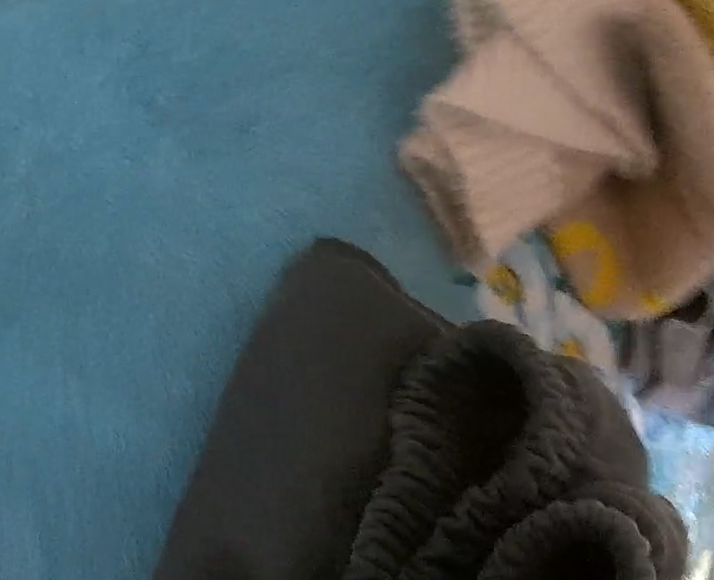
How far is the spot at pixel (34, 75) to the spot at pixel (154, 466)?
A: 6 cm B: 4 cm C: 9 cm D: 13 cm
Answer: D
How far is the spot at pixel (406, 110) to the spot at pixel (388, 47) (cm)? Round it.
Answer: 3 cm
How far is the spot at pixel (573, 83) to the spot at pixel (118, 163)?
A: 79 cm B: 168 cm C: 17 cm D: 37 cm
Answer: C
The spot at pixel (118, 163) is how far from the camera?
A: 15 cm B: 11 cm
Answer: A
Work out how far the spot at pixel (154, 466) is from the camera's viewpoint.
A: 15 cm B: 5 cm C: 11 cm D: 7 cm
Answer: A
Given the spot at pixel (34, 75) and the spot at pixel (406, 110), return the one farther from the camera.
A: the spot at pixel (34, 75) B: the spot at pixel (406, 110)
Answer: B
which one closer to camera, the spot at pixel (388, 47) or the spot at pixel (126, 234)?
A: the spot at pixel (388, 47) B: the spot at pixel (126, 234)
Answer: B
